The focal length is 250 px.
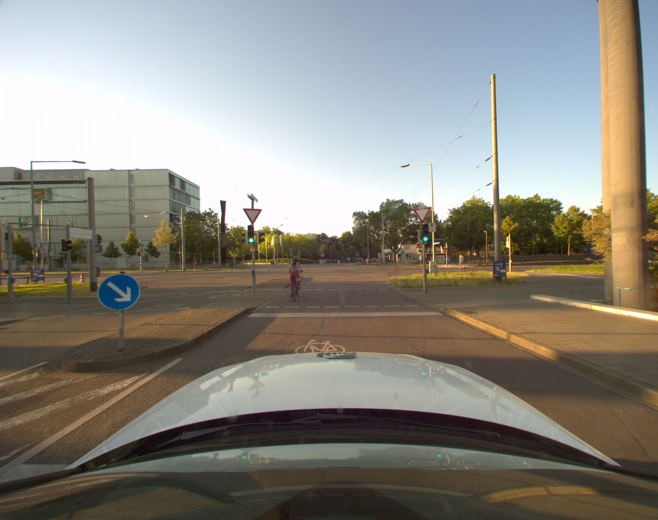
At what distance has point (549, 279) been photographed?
14352 millimetres

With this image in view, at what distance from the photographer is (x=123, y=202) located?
6598cm

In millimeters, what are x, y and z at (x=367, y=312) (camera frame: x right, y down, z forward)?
(1008, 1578, 7246)

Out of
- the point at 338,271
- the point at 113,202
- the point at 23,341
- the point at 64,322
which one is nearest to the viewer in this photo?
the point at 23,341

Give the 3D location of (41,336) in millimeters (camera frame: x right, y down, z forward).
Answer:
(-6822, 1802, 5744)

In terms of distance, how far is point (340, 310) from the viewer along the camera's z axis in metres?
7.78

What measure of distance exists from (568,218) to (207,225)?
74.5 metres

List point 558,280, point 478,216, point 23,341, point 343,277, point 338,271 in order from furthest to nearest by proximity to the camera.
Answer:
point 478,216, point 338,271, point 343,277, point 558,280, point 23,341

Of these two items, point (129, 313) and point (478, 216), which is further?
point (478, 216)

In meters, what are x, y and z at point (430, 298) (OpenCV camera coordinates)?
(3.83, 1.56, 9.70)

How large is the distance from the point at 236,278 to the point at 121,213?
66.5 meters

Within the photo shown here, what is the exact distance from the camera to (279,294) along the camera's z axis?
1114 centimetres

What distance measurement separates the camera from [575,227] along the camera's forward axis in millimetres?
7514

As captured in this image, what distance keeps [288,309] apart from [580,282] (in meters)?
14.8

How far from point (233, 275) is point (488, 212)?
60.3 m

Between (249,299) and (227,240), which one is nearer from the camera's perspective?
(249,299)

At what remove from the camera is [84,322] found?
23.3ft

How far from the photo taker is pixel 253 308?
8.10 metres

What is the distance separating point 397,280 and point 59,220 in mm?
92833

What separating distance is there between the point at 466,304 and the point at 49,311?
599 inches

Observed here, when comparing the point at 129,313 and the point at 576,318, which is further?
the point at 129,313

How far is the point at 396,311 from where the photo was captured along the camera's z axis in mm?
7313

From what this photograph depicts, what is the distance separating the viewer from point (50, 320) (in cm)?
773
